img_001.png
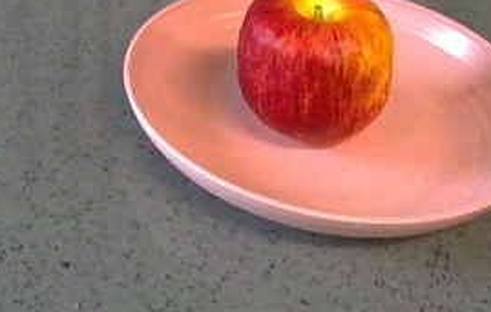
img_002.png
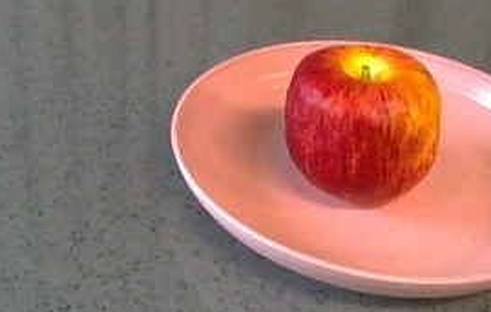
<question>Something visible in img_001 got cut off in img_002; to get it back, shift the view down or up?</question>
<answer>down</answer>
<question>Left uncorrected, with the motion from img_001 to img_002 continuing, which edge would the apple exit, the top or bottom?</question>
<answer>bottom</answer>
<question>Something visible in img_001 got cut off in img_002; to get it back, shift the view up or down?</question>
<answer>down</answer>
